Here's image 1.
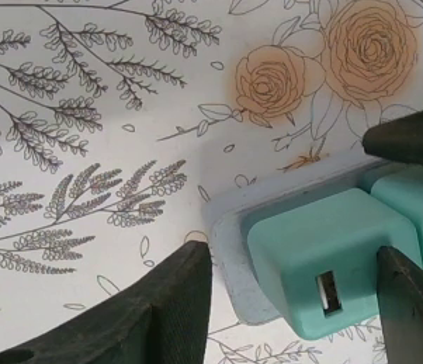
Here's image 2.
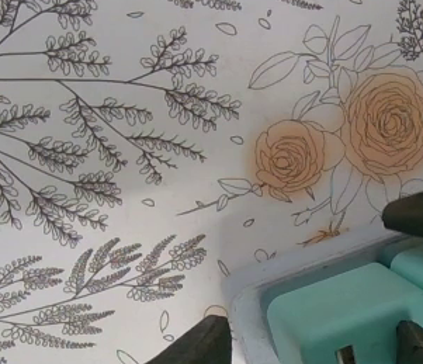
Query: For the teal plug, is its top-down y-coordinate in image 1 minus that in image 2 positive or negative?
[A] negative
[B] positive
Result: A
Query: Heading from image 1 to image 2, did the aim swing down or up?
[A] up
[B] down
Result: A
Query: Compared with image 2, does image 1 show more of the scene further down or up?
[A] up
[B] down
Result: B
